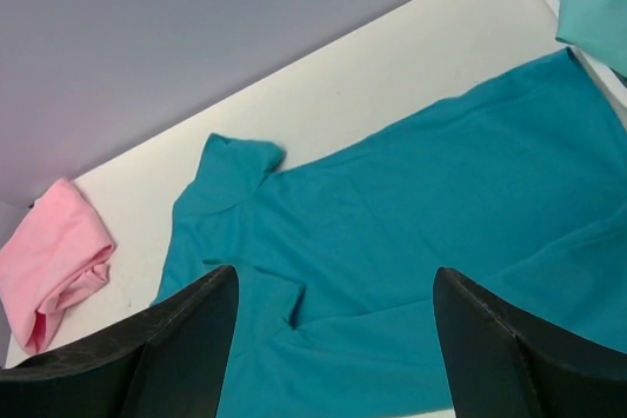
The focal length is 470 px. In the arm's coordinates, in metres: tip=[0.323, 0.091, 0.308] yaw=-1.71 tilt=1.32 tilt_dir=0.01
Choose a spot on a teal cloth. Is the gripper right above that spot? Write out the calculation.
Teal cloth: at (514, 184)
Spot straight below the gripper: (510, 358)
Offset right in the image: about 0.026 m
Offset up in the image: about 0.159 m
Image right, in the arm's axes = (cos(yaw), sin(yaw)) = (cos(-1.71), sin(-1.71)) = (-0.139, -0.990)
Image up, in the arm's axes = (-sin(yaw), cos(yaw)) = (0.990, -0.139)
Move = offset right * image right + offset up * image up = 0.026 * (-0.139, -0.990) + 0.159 * (0.990, -0.139) = (0.154, -0.048) m
Goal = tip + move = (0.323, 0.091) + (0.154, -0.048) = (0.477, 0.043) m
Distance to move = sqrt(0.154^2 + (-0.048)^2) = 0.161 m
Lined up (within 0.02 m)? 0.161 >= 0.02, so no
